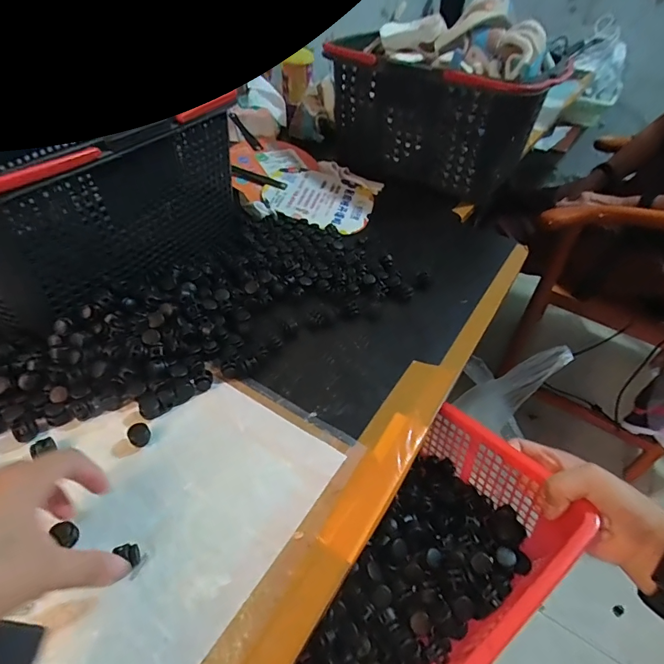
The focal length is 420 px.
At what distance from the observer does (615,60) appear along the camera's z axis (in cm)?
132.3

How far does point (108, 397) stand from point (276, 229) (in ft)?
1.02

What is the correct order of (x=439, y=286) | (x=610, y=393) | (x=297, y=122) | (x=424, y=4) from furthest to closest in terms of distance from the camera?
(x=424, y=4)
(x=610, y=393)
(x=297, y=122)
(x=439, y=286)

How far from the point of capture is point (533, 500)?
35.7cm

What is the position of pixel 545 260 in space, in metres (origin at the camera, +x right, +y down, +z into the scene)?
(0.487, -0.162, 0.952)

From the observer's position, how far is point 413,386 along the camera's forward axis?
0.41 meters

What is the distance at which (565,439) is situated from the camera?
4.022ft

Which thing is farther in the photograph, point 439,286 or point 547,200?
point 547,200

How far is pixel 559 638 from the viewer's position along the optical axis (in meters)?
0.90

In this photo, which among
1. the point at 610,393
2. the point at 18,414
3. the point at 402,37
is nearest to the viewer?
the point at 18,414

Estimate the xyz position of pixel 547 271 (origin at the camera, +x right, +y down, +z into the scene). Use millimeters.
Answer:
(496, -139, 959)

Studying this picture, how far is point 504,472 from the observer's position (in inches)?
14.75

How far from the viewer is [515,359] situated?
3.846 feet

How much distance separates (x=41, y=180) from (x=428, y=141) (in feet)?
1.72

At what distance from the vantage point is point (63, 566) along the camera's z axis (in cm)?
22.1

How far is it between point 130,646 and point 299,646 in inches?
4.01

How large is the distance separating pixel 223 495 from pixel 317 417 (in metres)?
0.10

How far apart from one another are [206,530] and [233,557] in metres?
0.03

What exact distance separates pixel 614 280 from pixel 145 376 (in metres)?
1.15

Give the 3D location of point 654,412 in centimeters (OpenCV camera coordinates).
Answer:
(74.8, 18.7, 96.9)

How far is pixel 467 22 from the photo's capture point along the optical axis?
568 millimetres

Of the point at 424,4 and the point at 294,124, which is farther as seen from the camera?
the point at 424,4

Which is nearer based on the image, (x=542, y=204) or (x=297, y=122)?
(x=297, y=122)
